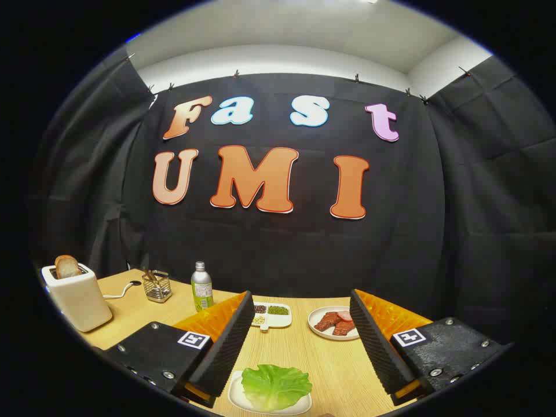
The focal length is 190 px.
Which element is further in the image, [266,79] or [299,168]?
[266,79]

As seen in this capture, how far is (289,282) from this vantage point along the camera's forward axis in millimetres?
754

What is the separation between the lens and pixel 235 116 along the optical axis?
872 mm

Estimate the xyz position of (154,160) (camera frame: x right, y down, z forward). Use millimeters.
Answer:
(-730, -324, 904)

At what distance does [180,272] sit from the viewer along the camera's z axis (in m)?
0.83

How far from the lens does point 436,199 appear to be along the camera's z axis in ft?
2.28

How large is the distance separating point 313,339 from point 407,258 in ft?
1.99

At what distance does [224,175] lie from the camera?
0.83 meters

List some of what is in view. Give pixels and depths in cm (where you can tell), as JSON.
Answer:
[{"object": "pale wooden bench", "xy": [297, 347], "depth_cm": 34.2}, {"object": "green label", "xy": [201, 286], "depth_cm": 47.9}, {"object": "white boxy toaster", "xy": [78, 298]}, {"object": "small wire-mesh holder", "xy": [157, 286]}, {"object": "white rounded tray", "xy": [238, 394]}, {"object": "pale green lettuce leaf", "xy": [276, 386]}]

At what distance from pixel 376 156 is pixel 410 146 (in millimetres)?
245

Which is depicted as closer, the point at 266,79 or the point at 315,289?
the point at 315,289

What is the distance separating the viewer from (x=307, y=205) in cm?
77.9

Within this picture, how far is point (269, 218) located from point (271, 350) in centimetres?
57.2

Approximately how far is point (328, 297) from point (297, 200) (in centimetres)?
50.8

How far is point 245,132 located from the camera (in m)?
0.85

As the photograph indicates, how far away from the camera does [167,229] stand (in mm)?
862

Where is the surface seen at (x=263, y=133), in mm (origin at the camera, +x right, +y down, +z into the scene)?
(-79, -408, 841)
